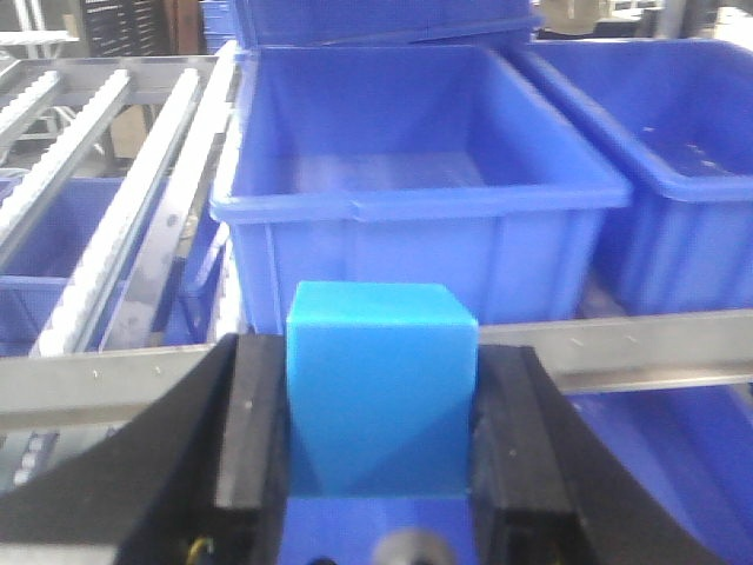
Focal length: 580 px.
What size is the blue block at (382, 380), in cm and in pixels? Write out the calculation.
Actual span ≈ 4.0 cm
Edge pixels: (382, 284), (382, 496)
Span in pixels = 496 − 284 = 212 px
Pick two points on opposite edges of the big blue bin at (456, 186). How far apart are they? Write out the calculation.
Actual span ≈ 35.9 cm
Edge pixels: (213, 191), (624, 184)
Span in pixels = √((624 − 213)² + (191 − 184)²) = 411 px
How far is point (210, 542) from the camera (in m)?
0.080
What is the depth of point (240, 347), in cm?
10.7
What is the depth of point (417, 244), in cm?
52.6
